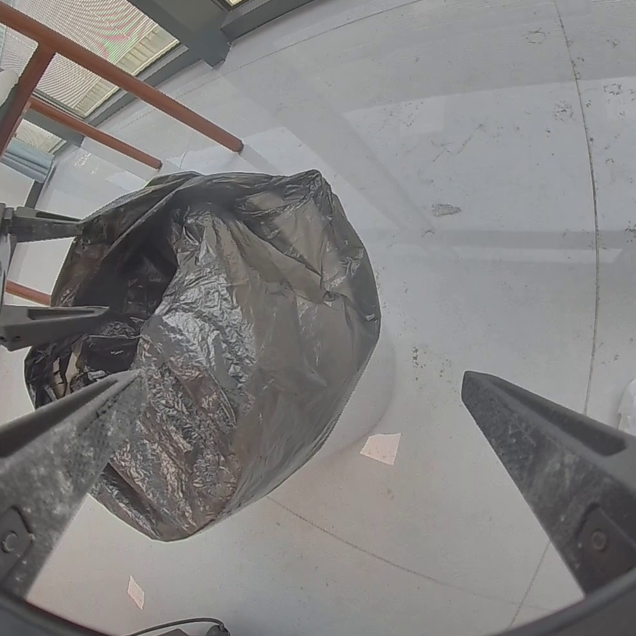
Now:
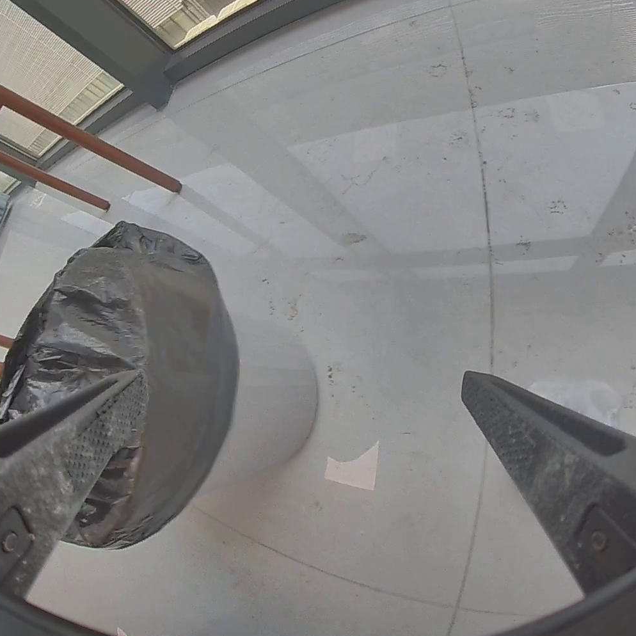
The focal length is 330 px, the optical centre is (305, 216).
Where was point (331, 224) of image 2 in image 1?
[419, 193]
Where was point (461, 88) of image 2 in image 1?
[562, 57]
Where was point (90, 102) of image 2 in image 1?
[140, 60]
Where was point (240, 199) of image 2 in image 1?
[311, 162]
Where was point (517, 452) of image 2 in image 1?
on the gripper
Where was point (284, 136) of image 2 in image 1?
[361, 97]
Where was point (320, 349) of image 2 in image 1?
[404, 329]
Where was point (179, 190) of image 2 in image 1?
[240, 150]
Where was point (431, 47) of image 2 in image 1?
[526, 11]
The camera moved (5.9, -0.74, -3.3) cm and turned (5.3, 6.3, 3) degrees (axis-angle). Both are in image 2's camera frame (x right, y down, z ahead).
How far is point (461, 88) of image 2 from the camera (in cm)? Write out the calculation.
In image 1: (562, 57)
Lens distortion: too large to triangulate
Estimated depth ~ 39.6 cm
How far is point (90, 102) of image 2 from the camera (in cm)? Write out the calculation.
In image 1: (140, 60)
Lens distortion: too large to triangulate
Estimated depth ~ 107.3 cm
